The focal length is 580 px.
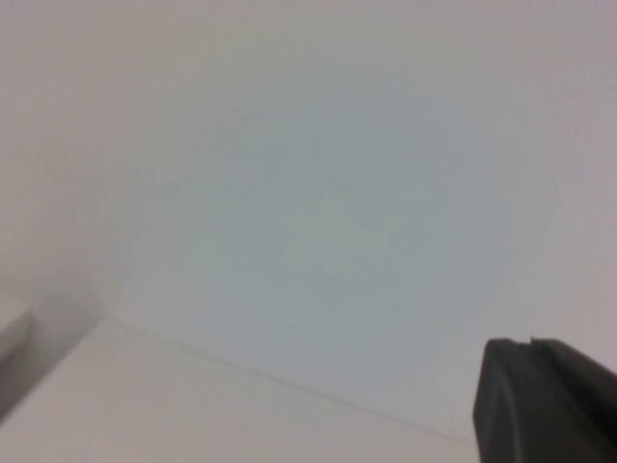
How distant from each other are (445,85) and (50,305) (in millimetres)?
424

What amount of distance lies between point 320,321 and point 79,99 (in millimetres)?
308

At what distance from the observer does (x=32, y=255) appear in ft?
1.864

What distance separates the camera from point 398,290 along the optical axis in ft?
1.819

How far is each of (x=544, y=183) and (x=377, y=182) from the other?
0.469ft

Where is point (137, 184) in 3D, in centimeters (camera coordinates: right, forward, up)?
(-15.6, 55.6, 5.2)

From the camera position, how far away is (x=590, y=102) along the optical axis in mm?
489

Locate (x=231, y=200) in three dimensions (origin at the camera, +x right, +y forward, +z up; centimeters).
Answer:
(-6.7, 55.1, 3.7)

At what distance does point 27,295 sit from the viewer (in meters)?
0.577

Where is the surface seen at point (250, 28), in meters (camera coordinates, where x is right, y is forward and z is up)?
(-0.046, 0.522, 0.188)

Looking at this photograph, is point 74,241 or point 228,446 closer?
point 228,446

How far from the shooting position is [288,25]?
511mm

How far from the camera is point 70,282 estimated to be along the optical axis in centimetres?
57.1

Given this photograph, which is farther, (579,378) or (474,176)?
(474,176)

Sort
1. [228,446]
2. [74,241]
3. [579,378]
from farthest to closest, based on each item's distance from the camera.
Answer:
[74,241]
[228,446]
[579,378]

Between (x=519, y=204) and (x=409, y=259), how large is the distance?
0.108 meters

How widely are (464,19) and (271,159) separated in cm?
20.2

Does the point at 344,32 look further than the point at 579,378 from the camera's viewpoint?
Yes

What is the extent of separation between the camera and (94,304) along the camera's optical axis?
57.4 cm

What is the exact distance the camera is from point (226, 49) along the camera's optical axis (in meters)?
0.528

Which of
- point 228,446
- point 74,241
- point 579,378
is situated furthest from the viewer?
point 74,241

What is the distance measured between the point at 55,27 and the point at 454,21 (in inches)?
14.03

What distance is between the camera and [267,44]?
0.523 meters
